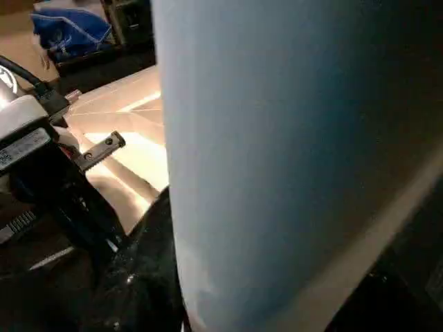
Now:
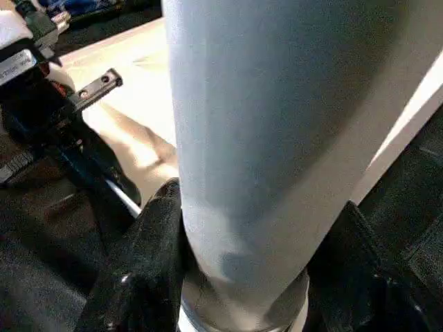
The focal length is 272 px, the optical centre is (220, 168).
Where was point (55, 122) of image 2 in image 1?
[59, 184]
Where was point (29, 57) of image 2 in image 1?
[43, 135]
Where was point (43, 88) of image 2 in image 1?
[51, 153]
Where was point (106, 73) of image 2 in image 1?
[110, 136]
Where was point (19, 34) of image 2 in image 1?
[34, 116]
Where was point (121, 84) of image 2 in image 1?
[124, 144]
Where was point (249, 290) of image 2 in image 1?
out of view
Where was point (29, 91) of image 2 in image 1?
[36, 156]
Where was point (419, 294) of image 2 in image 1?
on the gripper
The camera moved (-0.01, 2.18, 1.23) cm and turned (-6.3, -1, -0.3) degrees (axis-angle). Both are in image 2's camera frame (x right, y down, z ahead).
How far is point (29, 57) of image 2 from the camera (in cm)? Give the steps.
Match in image 1: (43, 135)
Lens distortion: small
Without the rotation = (43, 135) rotated by (6.3, 1, 0.3) degrees = (47, 104)
Parallax in y = 104 - 57 = 47 px
Pixels from centre = 104 - 168 = -64 px
Depth = (focal length * move down - pixels from centre * move ahead) / parallax = (272 * 2.18 - (-64) * 1.23) / 47 = (592.96 - (-78.72)) / 47 = 671.68 / 47 = 14.3 cm
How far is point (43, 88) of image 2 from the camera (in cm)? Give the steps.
Match in image 1: (51, 153)
Lens distortion: small
Without the rotation = (51, 153) rotated by (6.3, 1, 0.3) degrees = (56, 122)
Parallax in y = 122 - 88 = 34 px
Pixels from centre = 122 - 168 = -46 px
Depth = (focal length * move down - pixels from centre * move ahead) / parallax = (272 * 2.18 - (-46) * 1.23) / 34 = (592.96 - (-56.58)) / 34 = 649.54 / 34 = 19.1 cm
